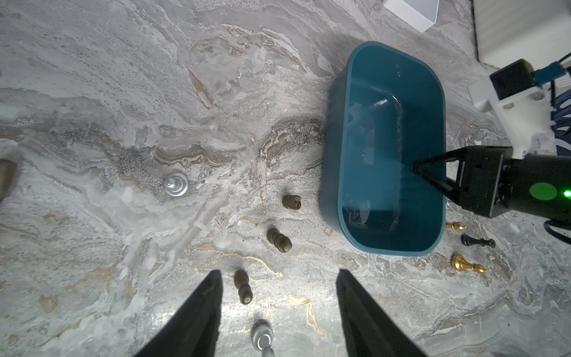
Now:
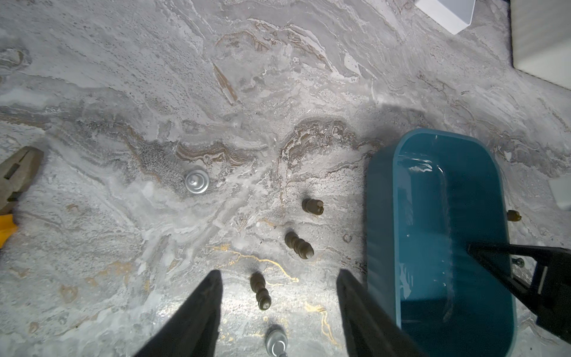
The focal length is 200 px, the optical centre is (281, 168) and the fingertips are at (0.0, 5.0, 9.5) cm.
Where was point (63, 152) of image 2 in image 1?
[38, 162]
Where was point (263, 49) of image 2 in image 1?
[237, 53]
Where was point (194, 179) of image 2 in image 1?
[171, 182]
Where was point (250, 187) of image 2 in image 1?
[230, 187]
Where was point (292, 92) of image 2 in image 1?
[267, 94]
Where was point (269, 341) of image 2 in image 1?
[255, 335]
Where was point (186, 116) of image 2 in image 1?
[162, 121]
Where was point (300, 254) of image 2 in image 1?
[279, 248]
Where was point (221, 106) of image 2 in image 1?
[197, 109]
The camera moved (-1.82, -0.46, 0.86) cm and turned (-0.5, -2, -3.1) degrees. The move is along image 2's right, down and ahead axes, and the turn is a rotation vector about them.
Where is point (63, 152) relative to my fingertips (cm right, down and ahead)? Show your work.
Same point in image 1: (38, 162)
Lens distortion: small
Corrected for the turn = (38, 162) rotated by (0.5, 2, 3.1) degrees = (55, 148)
Parallax in x = 55 - 63 = -8 px, too small to triangulate
Estimated depth: about 19.2 cm
Right of the camera = (x - centre x) * depth / focal length = (63 - 281) * 19.2 / 200 = -20.9 cm
Down from the camera = (y - centre y) * depth / focal length = (152 - 168) * 19.2 / 200 = -1.5 cm
From the fingertips = (right, down, depth) - fingertips = (-20.9, -1.5, 19.2) - (0.0, 5.0, 9.5) = (-20.9, -6.5, 9.7) cm
Between the fingers? no
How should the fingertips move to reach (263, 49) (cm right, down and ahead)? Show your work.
Same point in image 1: (237, 53)
Lens distortion: small
Corrected for the turn = (237, 53) rotated by (0.5, 2, 3.1) degrees = (250, 49)
Parallax in x = 250 - 263 = -13 px
Pixels from centre = 250 - 281 = -31 px
Depth = (focal length * move right - pixels from centre * move ahead) / parallax = (200 * (-1.82) - (-31) * 0.86) / (-13) = (-364 - (-26.66)) / (-13) = -337.34 / (-13) = 25.9 cm
Right of the camera: about -2.3 cm
Down from the camera: about -14.4 cm
From the fingertips = (right, down, depth) - fingertips = (-2.3, -14.4, 25.9) - (0.0, 5.0, 9.5) = (-2.3, -19.4, 16.4) cm
Between the fingers? no
